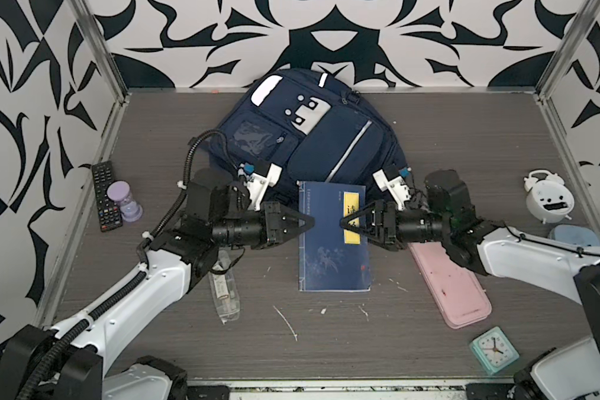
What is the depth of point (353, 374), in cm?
79.9
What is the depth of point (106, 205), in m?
0.99
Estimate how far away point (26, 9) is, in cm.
88.8
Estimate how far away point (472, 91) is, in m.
1.29
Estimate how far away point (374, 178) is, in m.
0.84
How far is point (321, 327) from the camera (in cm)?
85.1
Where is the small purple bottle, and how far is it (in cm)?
(119, 191), 92.3 cm
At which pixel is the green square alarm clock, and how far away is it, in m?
(496, 352), 0.798 m
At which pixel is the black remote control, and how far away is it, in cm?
(109, 211), 98.4 cm
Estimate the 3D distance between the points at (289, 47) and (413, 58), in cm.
34.0
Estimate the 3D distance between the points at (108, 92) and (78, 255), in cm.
48.0
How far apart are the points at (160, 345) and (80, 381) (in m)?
0.47
